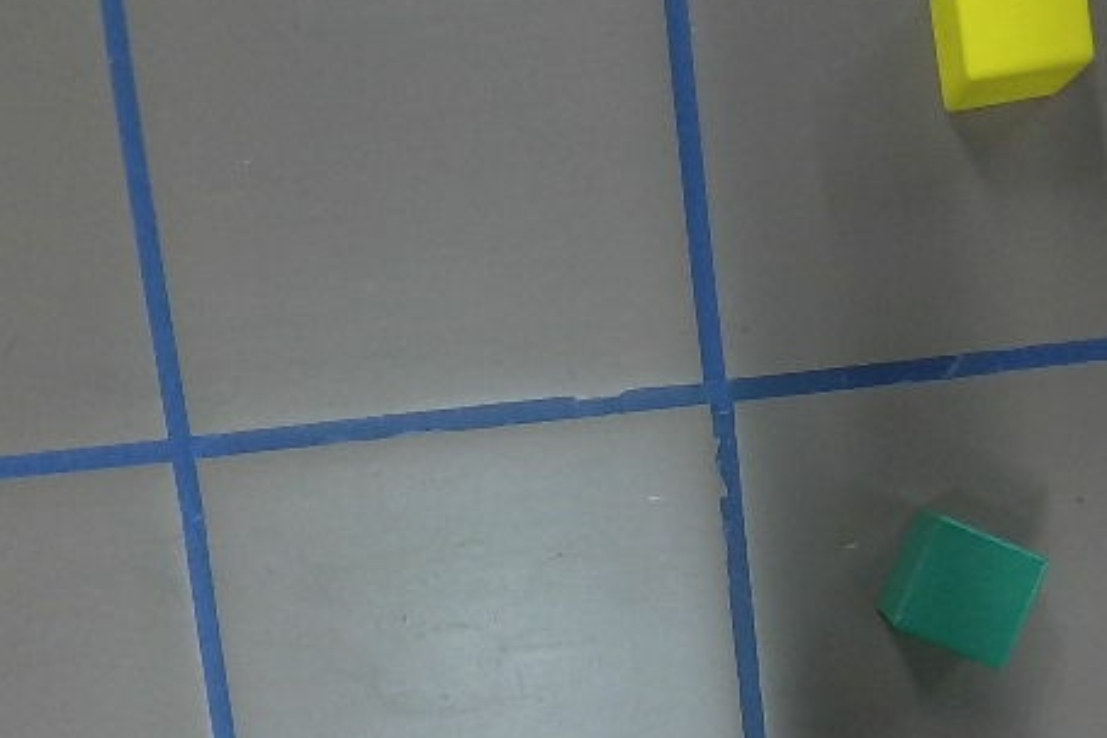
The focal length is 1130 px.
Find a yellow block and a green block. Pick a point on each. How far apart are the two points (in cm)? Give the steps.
Yellow block: pixel (1008, 6), depth ≈ 42.8 cm
Green block: pixel (959, 590), depth ≈ 45.0 cm
Gap across the image ≈ 22.3 cm
Depth gap = 45.0 - 42.8 = 2.2 cm
Distance = √(gap across the image² + depth gap²) = √(22.3² + 2.2²) = 22.4 cm
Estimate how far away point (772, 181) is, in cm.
48.3
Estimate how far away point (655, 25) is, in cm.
47.6
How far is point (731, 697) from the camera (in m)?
0.508
